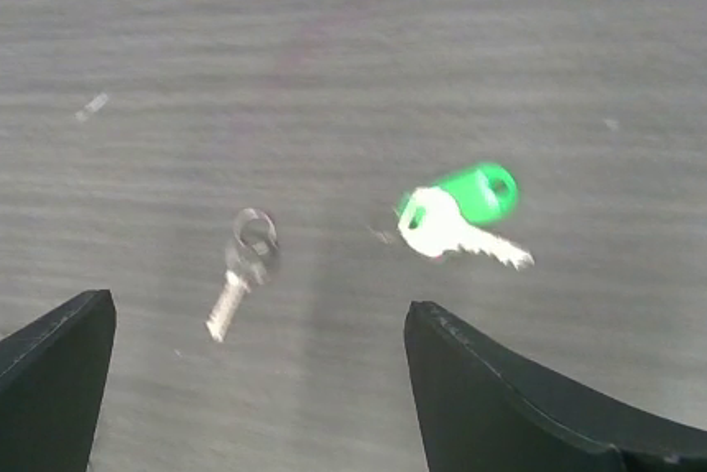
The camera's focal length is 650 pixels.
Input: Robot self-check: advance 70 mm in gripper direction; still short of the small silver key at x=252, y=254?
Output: yep
